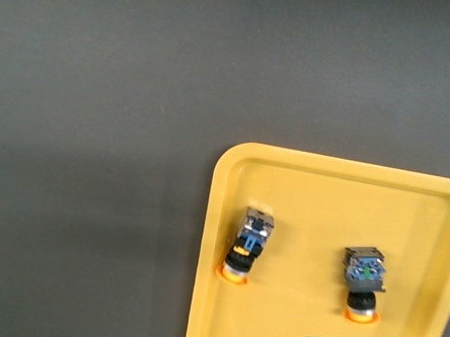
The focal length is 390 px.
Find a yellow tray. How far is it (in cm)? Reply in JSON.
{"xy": [329, 204], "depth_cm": 40.9}
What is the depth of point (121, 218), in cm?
44.1
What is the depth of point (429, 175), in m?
0.367
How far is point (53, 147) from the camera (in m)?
0.425
